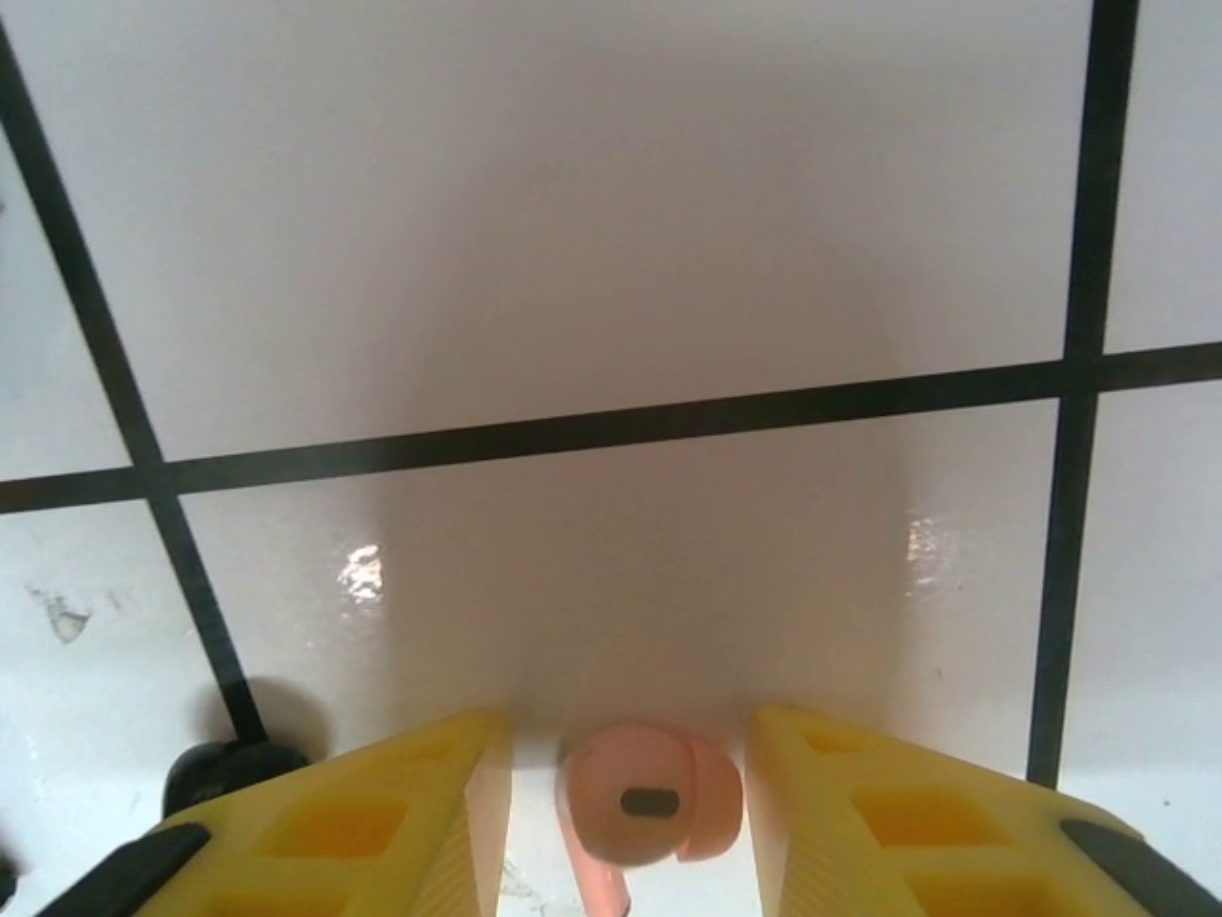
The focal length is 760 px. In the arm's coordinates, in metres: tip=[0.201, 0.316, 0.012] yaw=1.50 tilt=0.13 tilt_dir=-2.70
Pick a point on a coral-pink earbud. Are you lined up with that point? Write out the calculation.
Coral-pink earbud: pixel (646, 793)
Where the gripper would land: (627, 744)
Offset right in the image ≈ 0.003 m
Offset up in the image ≈ 0.001 m
Image right, in the arm's axes = (cos(yaw), sin(yaw)) = (cos(1.50), sin(1.50)) = (0.071, 0.997)
Image up, in the arm's axes = (-sin(yaw), cos(yaw)) = (-0.997, 0.071)
Move = offset right × image right + offset up × image up = 0.003 × (0.071, 0.997) + 0.001 × (-0.997, 0.071) = (-0.001, 0.003) m
Target = tip + move = (0.201, 0.316) + (-0.001, 0.003) = (0.200, 0.319) m
Distance to move = √((-0.001)² + 0.003²) = 0.003 m
Lined up (within 0.02 m)? 0.003 < 0.02, so yes
